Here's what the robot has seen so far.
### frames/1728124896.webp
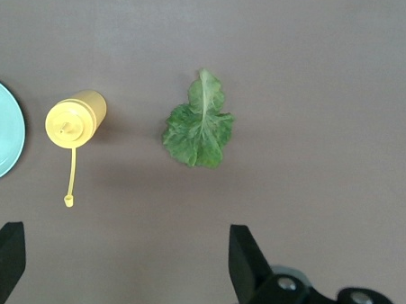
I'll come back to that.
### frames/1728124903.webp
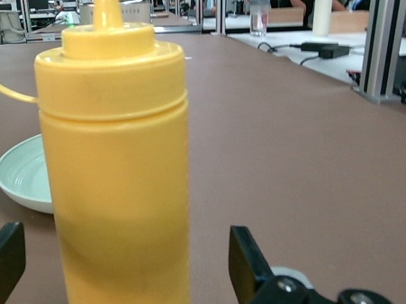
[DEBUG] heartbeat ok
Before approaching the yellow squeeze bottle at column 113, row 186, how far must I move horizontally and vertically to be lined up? About 4 millimeters left and 35 millimeters up.
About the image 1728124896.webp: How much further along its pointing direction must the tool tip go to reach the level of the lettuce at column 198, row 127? 428 millimeters forward.
